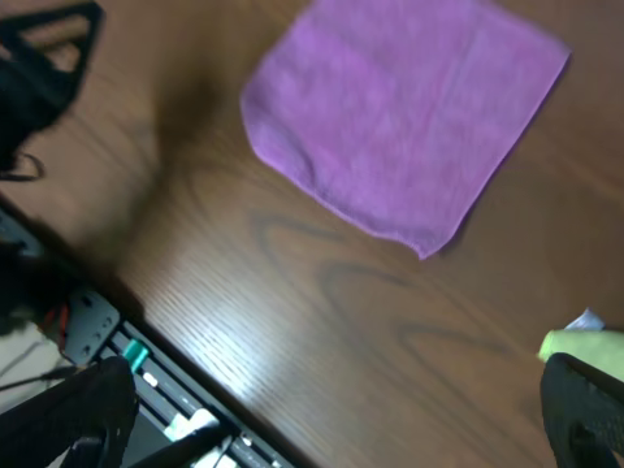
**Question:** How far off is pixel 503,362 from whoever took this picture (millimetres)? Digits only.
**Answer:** 399

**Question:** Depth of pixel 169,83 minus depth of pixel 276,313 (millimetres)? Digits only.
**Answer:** 88

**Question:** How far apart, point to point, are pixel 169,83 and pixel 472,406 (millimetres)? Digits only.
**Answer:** 509

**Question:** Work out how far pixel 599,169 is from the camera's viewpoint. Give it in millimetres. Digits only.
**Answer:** 418

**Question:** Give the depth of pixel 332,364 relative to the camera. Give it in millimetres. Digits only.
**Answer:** 431

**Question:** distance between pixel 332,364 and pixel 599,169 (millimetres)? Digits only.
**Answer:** 341

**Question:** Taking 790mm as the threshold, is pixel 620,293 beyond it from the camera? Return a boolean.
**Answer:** False

